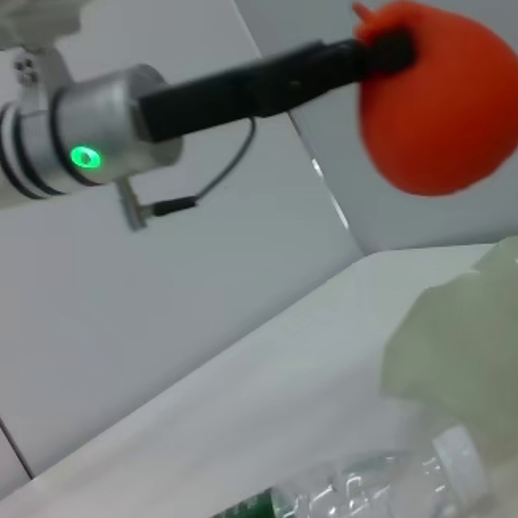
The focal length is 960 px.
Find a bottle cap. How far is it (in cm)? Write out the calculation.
Location: (459, 456)
Endpoints: (448, 431), (478, 501)
Span in the image = sqrt((478 - 448)**2 + (501 - 431)**2) = 76 px
Actual span ~ 3.6 cm
Distance from the camera = focal length * actual span / span in the image = 960 * 3.6 / 76 = 45.5 cm
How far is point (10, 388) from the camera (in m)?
0.88
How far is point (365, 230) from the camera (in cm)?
103.3
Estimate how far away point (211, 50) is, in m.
1.01
